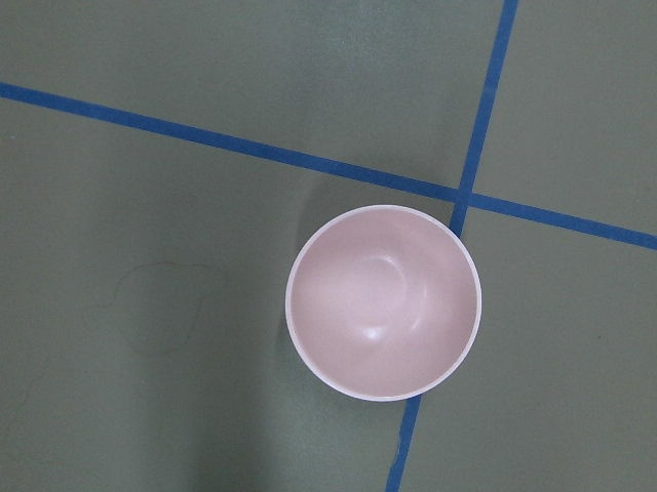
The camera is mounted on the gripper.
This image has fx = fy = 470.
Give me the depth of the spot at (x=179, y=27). About 33.8 centimetres.
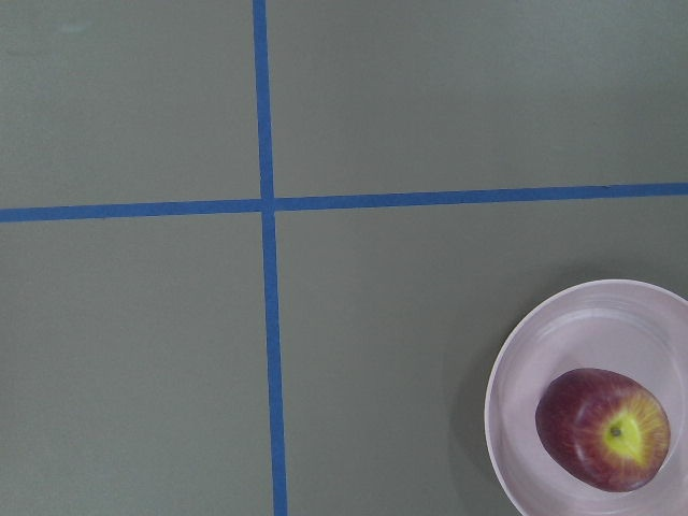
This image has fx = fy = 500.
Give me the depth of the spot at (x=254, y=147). About 38.3 centimetres.
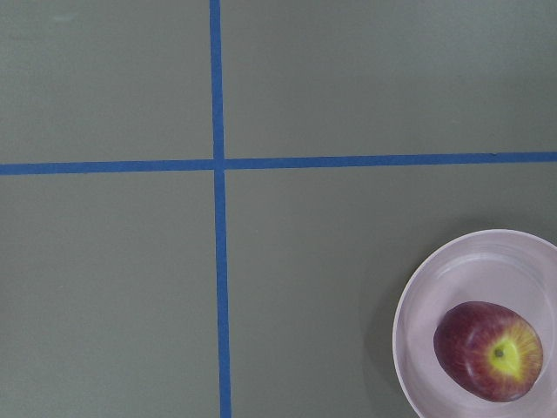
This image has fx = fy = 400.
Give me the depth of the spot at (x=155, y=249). About 37.4 centimetres.
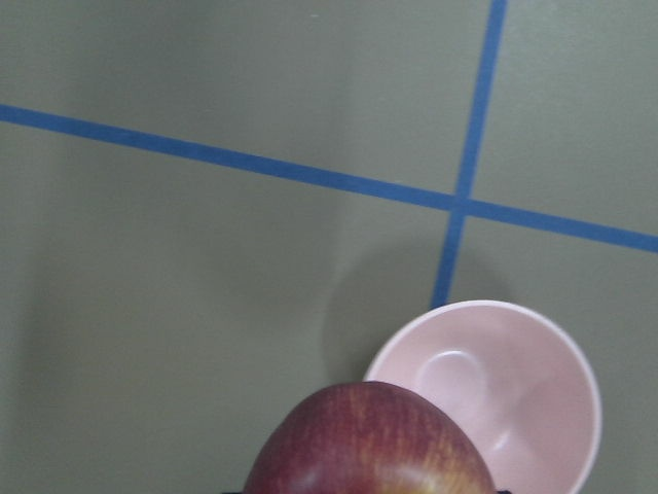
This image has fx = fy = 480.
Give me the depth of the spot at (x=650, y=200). About 28.5 centimetres.
